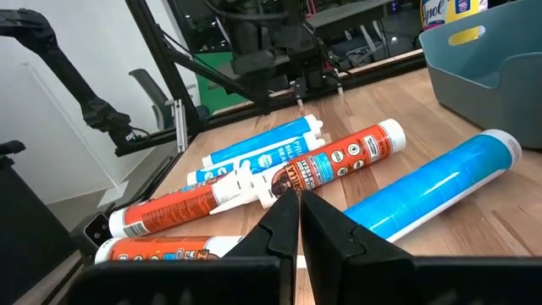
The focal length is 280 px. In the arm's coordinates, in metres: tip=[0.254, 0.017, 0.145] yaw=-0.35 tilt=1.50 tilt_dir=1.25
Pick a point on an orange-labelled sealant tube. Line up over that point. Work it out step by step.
Orange-labelled sealant tube: at (354, 152)
Where the gripper would land: below the picture
Offset right in the picture ≈ 0.060 m
Offset up in the picture ≈ 0.242 m
Picture right, in the arm's axes = (cos(yaw), sin(yaw)) = (cos(-0.35), sin(-0.35)) = (0.939, -0.343)
Picture up, in the arm's axes = (-sin(yaw), cos(yaw)) = (0.343, 0.939)
Move = offset right * picture right + offset up * picture up = 0.060 * (0.939, -0.343) + 0.242 * (0.343, 0.939) = (0.139, 0.207) m
Goal = tip + move = (0.254, 0.017) + (0.139, 0.207) = (0.393, 0.224) m
Distance to move = sqrt(0.139^2 + 0.207^2) = 0.249 m
Lined up to begin with (within 0.02 m)? 0.249 >= 0.02, so no
